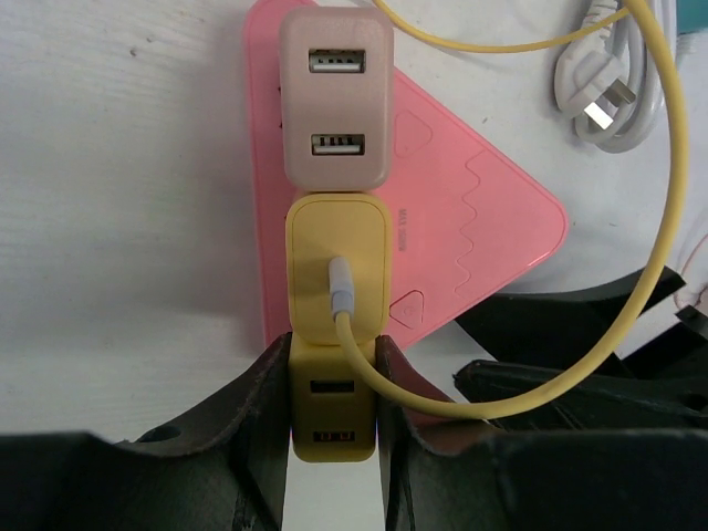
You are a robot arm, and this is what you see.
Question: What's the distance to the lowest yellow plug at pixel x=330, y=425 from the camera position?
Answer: 12.4 cm

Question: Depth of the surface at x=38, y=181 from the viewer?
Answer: 13.7 cm

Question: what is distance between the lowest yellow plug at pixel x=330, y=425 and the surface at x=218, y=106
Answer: 11.8 cm

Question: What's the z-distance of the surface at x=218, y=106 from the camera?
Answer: 15.7 cm

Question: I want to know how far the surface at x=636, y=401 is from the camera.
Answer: 15.3 cm

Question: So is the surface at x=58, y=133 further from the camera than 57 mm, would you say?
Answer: Yes

